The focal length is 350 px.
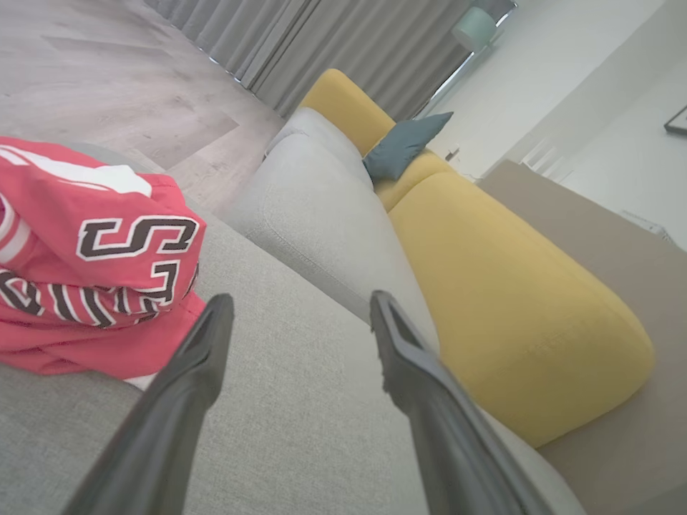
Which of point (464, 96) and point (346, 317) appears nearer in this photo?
point (346, 317)

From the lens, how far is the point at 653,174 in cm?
148.4

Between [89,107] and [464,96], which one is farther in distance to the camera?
[464,96]

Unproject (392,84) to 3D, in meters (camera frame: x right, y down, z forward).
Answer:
(0.464, -1.671, 3.518)

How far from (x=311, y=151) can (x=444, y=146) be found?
1571mm

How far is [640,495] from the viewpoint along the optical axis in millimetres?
713

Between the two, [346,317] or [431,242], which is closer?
[346,317]

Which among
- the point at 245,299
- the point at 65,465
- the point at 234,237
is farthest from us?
the point at 234,237

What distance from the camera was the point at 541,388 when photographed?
2.523ft

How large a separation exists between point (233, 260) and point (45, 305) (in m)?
0.237

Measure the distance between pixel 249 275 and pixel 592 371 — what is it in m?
0.741

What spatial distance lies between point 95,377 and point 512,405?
827mm

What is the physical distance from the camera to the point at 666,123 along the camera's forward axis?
5.129ft

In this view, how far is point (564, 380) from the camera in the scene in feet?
2.494

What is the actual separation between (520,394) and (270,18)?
3.581 metres

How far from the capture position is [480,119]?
2433 mm

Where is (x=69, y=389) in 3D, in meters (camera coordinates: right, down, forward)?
(-0.161, 0.078, 0.182)

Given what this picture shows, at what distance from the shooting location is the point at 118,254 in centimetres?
17.0

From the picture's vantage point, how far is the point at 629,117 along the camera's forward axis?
1.786 meters

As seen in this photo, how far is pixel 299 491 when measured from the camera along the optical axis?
243 mm

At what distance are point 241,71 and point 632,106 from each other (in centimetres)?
299.4

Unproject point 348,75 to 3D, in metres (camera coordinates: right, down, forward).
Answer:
(0.045, -1.746, 3.441)

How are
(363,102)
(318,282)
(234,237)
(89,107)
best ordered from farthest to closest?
(363,102) → (89,107) → (318,282) → (234,237)
